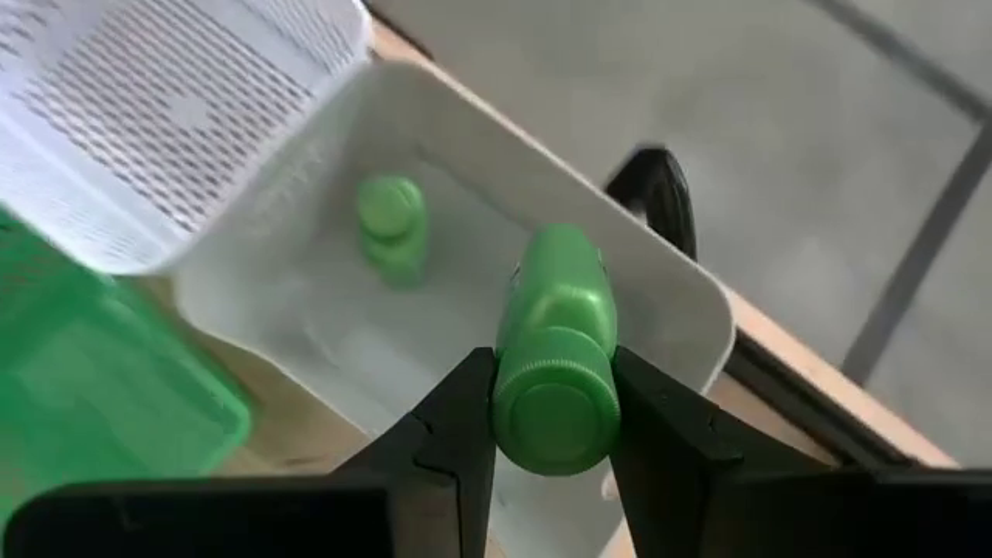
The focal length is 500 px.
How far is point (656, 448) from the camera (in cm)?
7.3
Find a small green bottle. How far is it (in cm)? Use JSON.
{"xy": [391, 196], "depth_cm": 23.4}
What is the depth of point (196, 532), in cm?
3.5
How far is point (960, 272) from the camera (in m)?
1.192
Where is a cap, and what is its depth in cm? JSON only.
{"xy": [555, 403], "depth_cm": 8.5}
